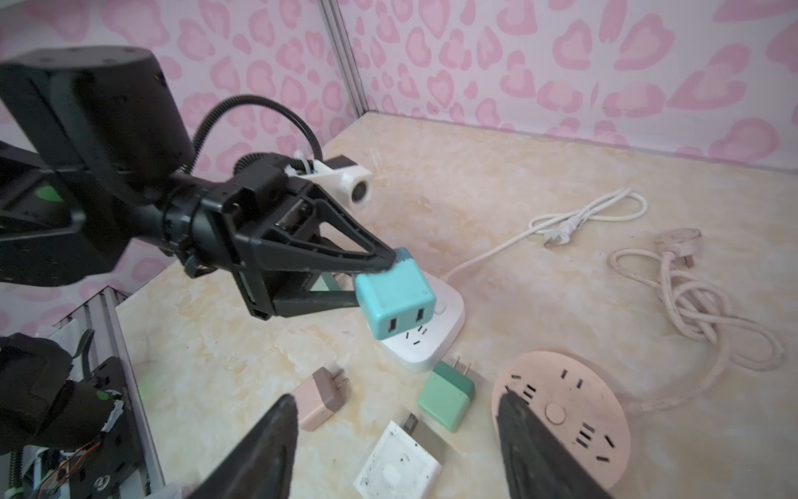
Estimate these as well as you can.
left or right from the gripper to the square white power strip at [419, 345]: Right
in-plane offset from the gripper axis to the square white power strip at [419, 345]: Right: 2.7 centimeters, down: 13.1 centimeters
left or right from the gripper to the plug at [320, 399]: Left
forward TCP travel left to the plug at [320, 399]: 13.4 centimeters
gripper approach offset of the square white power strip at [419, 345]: 16.1 centimeters
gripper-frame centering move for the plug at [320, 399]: Left: 7.7 centimeters, down: 17.4 centimeters
